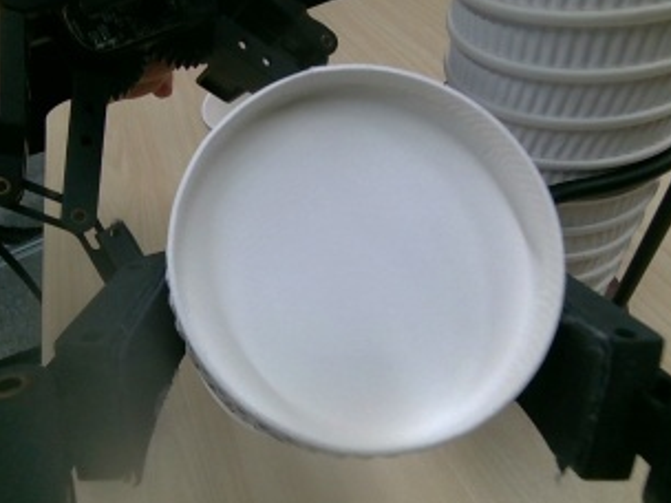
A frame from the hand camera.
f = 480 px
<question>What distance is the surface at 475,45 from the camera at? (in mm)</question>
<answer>148 millimetres from the camera.</answer>
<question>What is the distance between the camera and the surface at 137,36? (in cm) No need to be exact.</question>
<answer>14 centimetres.</answer>
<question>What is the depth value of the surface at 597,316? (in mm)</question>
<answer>78 millimetres, roughly.</answer>
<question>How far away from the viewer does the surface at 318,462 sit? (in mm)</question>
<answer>The depth is 236 millimetres.</answer>
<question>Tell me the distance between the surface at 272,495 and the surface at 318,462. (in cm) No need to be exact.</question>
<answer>Just about 3 centimetres.</answer>
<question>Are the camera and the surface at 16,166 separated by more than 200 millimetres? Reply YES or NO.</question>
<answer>NO</answer>
